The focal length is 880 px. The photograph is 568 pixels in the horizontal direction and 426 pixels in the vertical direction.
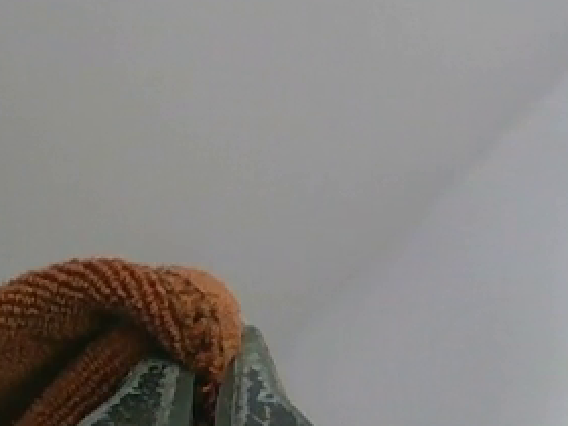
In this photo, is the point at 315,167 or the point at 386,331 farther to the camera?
the point at 386,331

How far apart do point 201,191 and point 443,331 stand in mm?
365

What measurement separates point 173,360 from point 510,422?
85.5 cm

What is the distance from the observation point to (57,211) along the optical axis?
638 millimetres

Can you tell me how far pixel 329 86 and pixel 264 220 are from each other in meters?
0.153

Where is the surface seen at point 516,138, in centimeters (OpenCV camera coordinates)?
(25.1, -8.0, 96.0)

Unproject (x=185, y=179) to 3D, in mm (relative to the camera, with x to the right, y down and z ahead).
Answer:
(-80, -27, 708)

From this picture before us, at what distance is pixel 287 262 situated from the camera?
911mm

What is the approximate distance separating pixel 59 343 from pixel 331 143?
0.667 m

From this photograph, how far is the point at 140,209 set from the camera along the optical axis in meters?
0.701

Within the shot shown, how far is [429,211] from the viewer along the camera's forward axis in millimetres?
995

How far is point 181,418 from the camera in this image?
0.098 metres

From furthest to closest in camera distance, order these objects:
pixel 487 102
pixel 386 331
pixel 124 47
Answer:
pixel 386 331 → pixel 487 102 → pixel 124 47

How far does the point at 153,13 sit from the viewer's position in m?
0.568

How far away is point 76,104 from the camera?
22.77 inches

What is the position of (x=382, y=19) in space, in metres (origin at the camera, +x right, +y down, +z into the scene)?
(0.079, -0.156, 0.714)

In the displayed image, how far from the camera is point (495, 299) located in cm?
94.2

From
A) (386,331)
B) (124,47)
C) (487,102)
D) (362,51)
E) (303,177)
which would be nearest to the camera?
(124,47)

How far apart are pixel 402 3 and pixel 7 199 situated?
0.350 metres

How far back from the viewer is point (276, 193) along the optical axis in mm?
802

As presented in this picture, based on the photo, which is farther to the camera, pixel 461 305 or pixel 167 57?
pixel 461 305

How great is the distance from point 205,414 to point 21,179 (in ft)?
1.697
